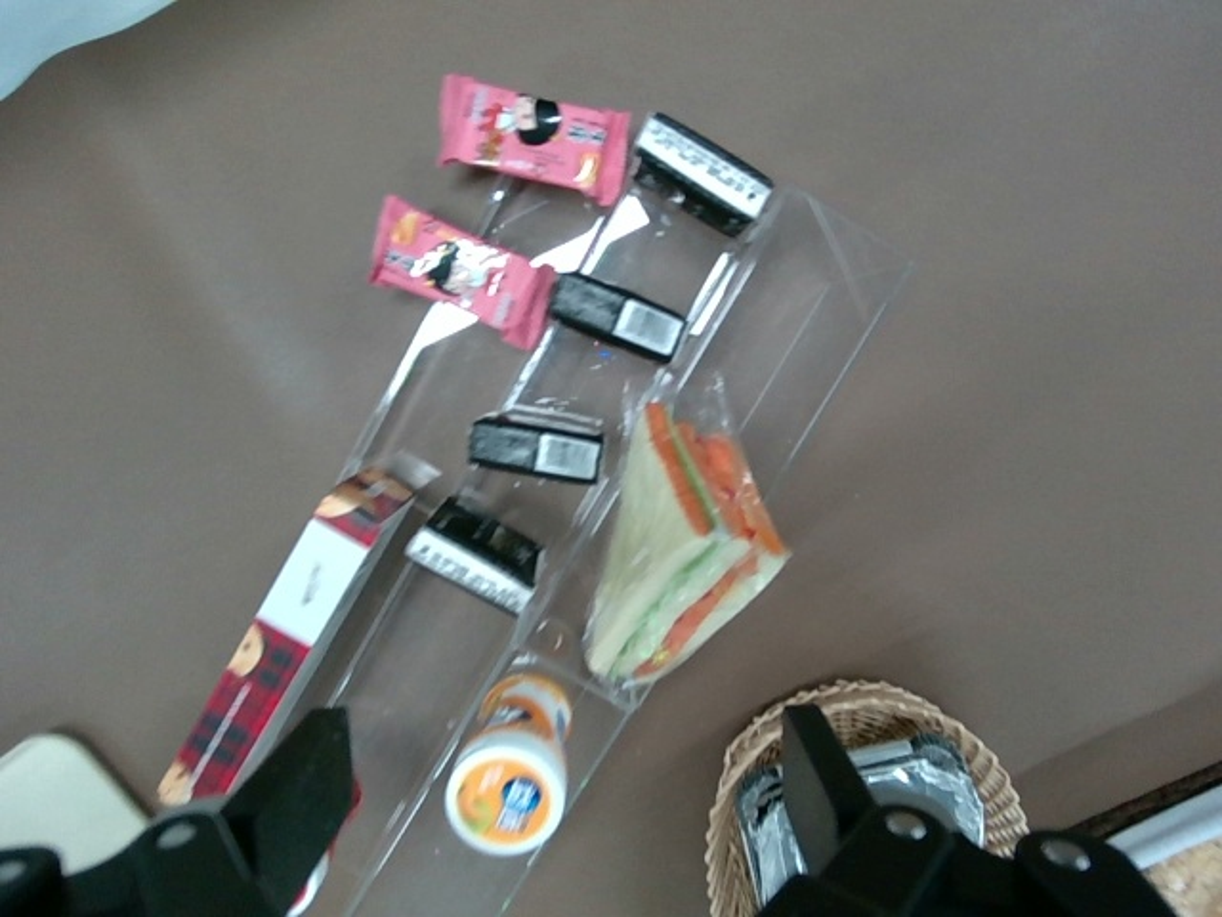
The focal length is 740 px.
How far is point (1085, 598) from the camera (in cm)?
55.9
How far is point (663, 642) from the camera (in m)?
0.364
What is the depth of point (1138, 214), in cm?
52.0
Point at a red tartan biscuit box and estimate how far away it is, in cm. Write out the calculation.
Location: (316, 587)
Endpoints: (253, 625), (318, 662)
Apparent span = √((318 − 253)² + (662 − 625)²) = 75 px
Real span ≈ 4.8 cm
Distance from the camera = focal length × real span ÷ apparent span = 740 × 4.8 ÷ 75 = 47.4 cm
